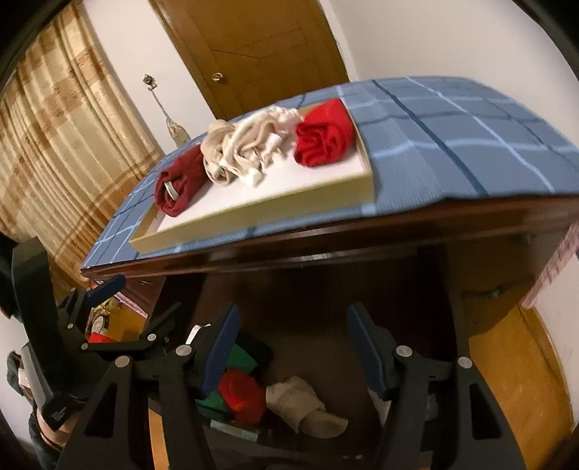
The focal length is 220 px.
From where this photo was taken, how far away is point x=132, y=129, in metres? Depth: 0.973 m.
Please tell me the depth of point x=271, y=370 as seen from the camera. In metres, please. 0.262 m, roughly.
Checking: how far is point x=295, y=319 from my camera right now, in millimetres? Roughly 299 mm from the viewpoint.
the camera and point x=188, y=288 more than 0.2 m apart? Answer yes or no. yes
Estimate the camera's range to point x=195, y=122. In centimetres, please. 117.1 cm, roughly.
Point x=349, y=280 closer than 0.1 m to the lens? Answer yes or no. no
